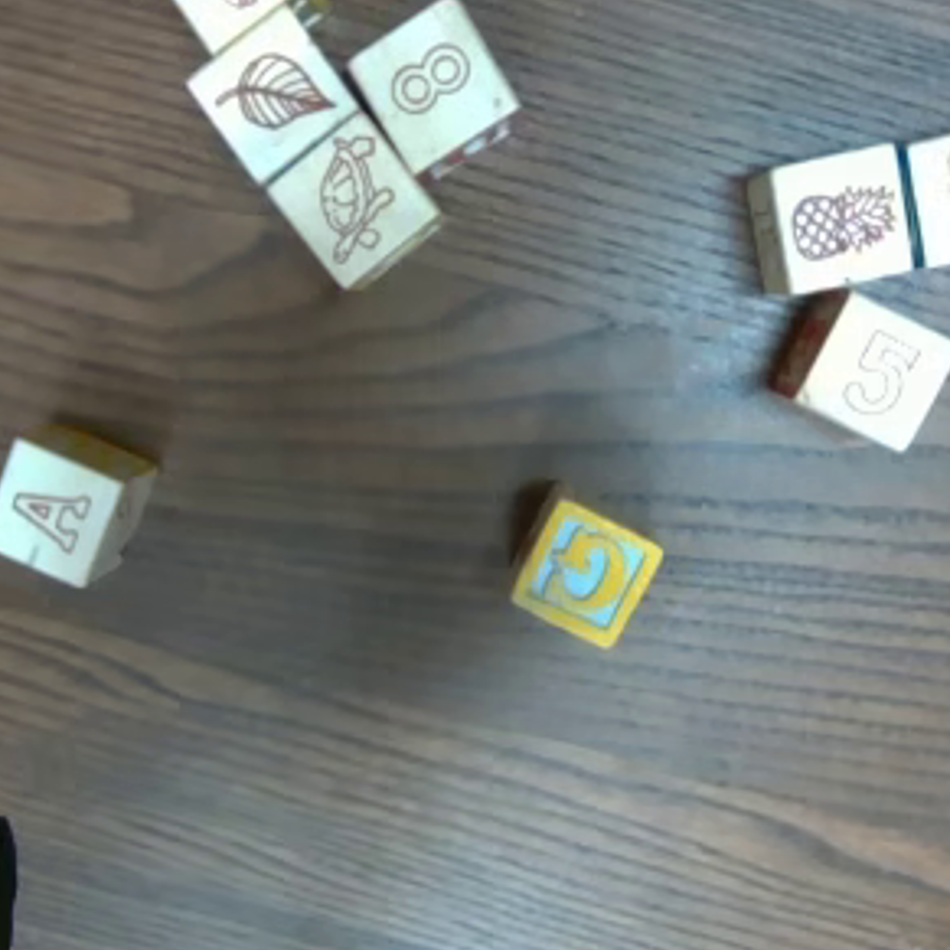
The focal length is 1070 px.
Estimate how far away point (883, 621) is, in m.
0.297
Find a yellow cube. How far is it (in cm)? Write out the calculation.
Pixel: (592, 559)
Edge pixels: (531, 542), (637, 600)
Size in pixels = sqrt((637 - 531)^2 + (600 - 542)^2) = 121 px
Real size ≈ 3.0 cm
Depth = focal length * real size / size in pixels = 1070 * 3.0 / 121 = 26.5 cm
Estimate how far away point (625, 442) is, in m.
0.290
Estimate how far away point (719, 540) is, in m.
0.294
